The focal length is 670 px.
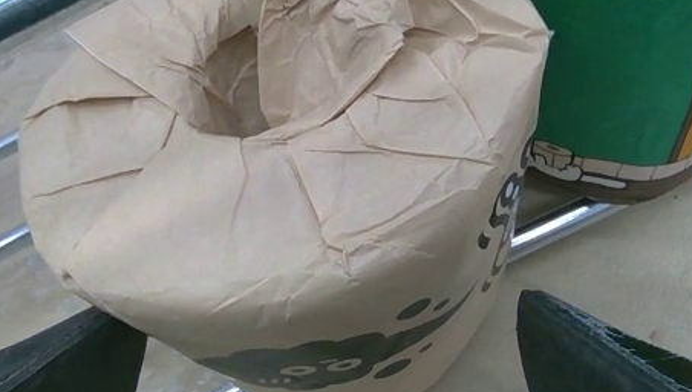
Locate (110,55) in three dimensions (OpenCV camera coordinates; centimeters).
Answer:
(-4.9, -2.9, 13.5)

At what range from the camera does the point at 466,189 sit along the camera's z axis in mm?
116

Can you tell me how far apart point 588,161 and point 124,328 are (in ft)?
0.455

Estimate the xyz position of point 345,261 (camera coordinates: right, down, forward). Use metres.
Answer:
(0.000, 0.010, 0.110)

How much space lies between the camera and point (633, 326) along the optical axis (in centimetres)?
22.7

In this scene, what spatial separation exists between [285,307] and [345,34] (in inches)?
2.12

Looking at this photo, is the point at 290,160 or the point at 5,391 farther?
the point at 290,160

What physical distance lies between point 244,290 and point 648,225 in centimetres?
18.2

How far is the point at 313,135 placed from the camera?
12.1 centimetres

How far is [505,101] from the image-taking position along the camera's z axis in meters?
0.120

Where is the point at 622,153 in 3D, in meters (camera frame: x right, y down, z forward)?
(0.079, -0.012, 0.190)

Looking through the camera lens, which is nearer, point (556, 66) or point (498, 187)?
point (498, 187)

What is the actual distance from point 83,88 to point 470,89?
0.255ft

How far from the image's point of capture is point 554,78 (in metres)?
0.169

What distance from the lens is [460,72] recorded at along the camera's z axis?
0.123m

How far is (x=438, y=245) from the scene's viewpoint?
4.55 inches

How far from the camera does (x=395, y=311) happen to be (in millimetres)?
126

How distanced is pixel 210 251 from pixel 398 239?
32 millimetres

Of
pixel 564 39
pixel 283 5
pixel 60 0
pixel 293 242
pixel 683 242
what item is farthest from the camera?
pixel 683 242

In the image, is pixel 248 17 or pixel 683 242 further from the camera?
pixel 683 242

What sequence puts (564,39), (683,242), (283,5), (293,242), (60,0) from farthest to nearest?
(683,242) → (564,39) → (283,5) → (293,242) → (60,0)

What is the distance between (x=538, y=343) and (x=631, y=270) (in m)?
0.117

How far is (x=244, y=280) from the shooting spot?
11.1 centimetres
